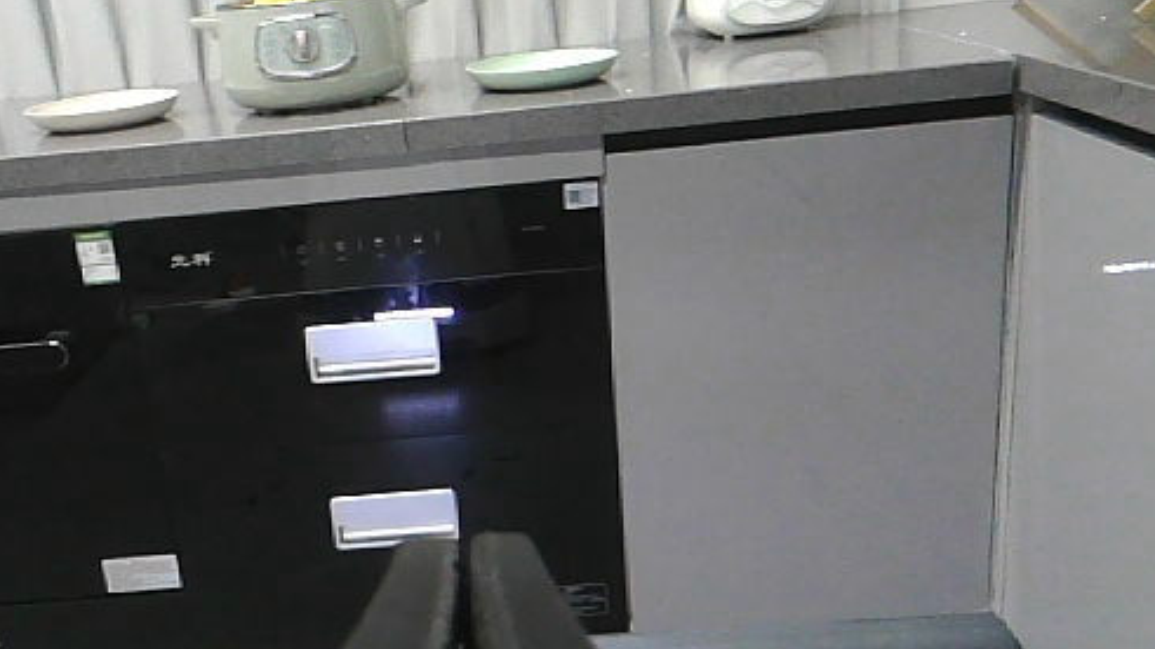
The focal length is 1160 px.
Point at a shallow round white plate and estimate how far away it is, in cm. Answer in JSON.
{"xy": [81, 118], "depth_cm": 146.2}
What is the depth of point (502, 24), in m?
1.925
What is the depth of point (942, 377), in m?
1.423
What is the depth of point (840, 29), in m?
1.699
